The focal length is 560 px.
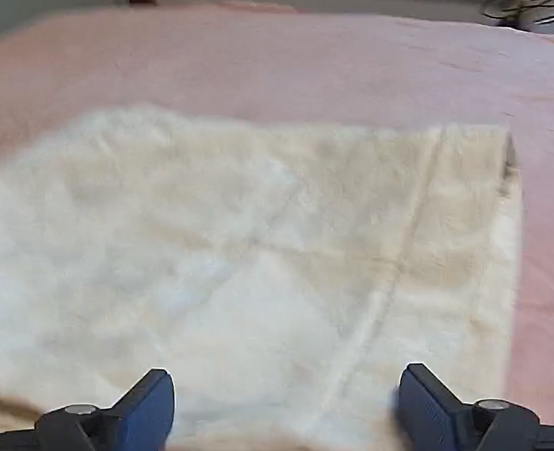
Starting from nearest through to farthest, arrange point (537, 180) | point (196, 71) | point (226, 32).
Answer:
point (537, 180) < point (196, 71) < point (226, 32)

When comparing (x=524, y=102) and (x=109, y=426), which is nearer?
(x=109, y=426)

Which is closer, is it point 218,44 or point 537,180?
point 537,180

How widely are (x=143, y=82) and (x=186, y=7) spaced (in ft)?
1.120

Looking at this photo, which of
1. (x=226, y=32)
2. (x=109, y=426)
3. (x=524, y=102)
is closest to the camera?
(x=109, y=426)

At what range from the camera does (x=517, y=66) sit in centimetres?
54.7

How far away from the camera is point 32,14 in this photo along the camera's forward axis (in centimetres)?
131.3

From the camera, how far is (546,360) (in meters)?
0.213

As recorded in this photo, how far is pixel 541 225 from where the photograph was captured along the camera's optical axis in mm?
306

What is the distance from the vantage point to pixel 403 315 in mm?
174

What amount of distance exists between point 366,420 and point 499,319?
60mm

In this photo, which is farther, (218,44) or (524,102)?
(218,44)

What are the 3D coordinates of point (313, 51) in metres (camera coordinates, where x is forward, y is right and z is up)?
(0.590, 0.038, 0.188)

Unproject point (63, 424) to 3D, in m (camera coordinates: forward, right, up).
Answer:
(0.088, -0.037, -0.034)

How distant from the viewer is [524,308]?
9.69 inches

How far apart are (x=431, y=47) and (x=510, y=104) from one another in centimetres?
17.0

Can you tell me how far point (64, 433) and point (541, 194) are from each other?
1.079ft

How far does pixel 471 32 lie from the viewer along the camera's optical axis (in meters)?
0.658

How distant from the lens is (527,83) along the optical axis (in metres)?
0.503

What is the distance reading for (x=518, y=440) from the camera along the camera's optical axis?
0.081 metres

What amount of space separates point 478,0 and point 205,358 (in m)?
1.485

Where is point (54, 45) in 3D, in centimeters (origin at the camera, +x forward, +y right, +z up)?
(69.2, -29.9, 24.4)

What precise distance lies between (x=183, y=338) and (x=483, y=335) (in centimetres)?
9.5
